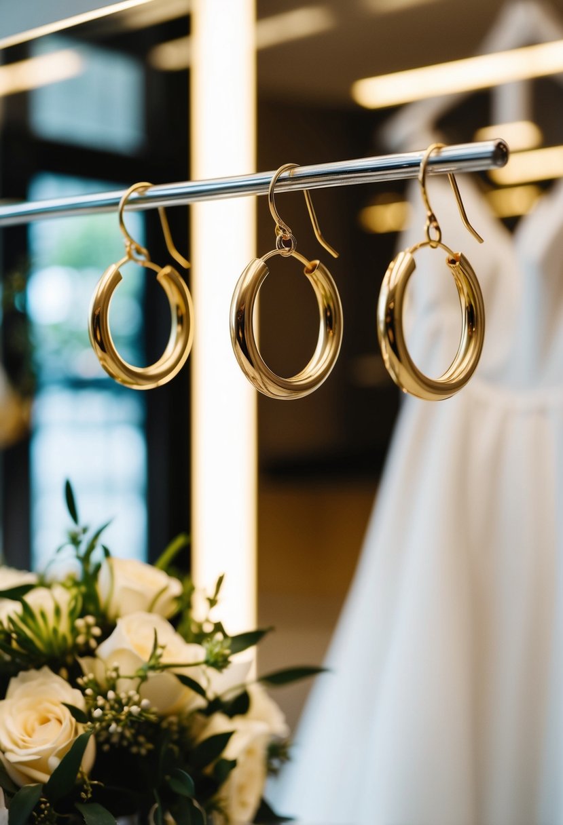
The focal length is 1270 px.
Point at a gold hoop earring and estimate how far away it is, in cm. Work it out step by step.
Pixel: (397, 297)
Edge pixels: (427, 398), (439, 144)
Apparent span = √((439 − 427)² + (398 − 144)²) = 254 px
Actual span ≈ 4.6 cm
Depth = focal length × actual span ÷ apparent span = 1270 × 4.6 ÷ 254 = 23.0 cm
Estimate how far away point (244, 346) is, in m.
0.239
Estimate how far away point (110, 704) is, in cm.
27.5
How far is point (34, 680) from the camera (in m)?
0.279
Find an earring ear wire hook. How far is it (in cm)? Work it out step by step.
Pixel: (427, 203)
Edge pixels: (425, 152), (479, 243)
Apparent span = √((479 − 425)² + (243 − 152)²) = 106 px
Actual span ≈ 2.0 cm
Depth = focal length × actual span ÷ apparent span = 1270 × 2.0 ÷ 106 = 24.0 cm
